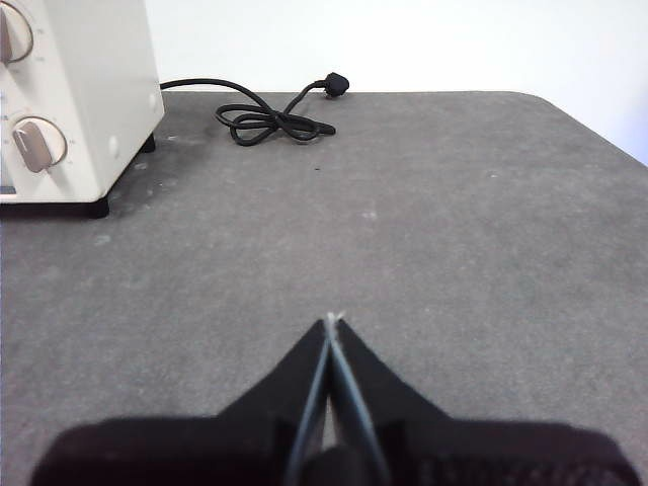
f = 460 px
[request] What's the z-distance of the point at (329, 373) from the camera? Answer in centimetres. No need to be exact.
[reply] 11 cm
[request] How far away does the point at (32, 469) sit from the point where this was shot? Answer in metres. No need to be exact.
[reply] 0.21 m
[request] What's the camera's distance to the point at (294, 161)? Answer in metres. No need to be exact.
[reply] 0.51 m
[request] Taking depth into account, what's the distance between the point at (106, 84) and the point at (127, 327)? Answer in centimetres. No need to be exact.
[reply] 21 cm
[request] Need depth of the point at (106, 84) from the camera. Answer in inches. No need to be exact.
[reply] 15 in
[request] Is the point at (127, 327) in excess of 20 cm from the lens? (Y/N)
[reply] Y
